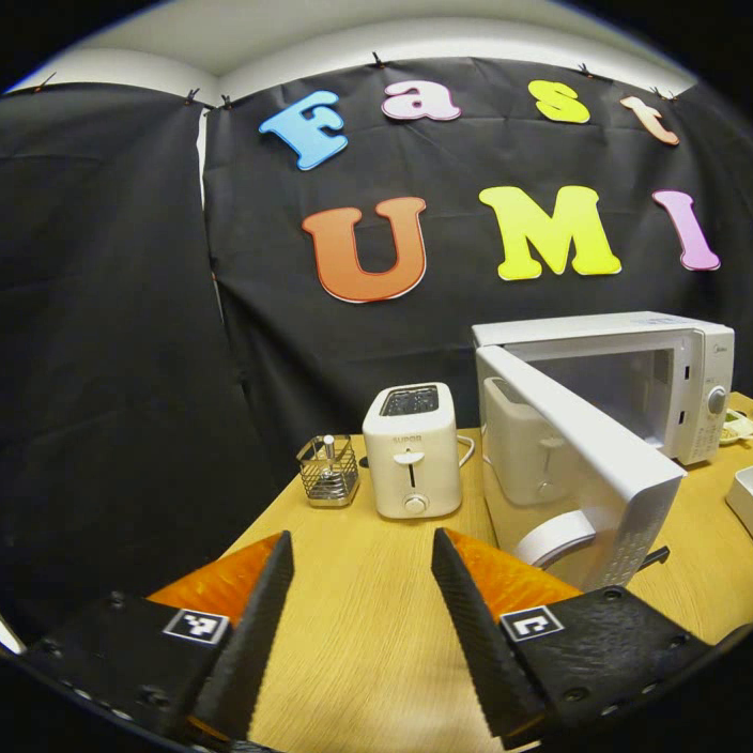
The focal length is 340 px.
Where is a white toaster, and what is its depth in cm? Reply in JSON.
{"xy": [409, 420], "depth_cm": 40.1}
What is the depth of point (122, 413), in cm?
56.6
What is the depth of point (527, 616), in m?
0.062
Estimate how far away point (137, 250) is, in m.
0.563
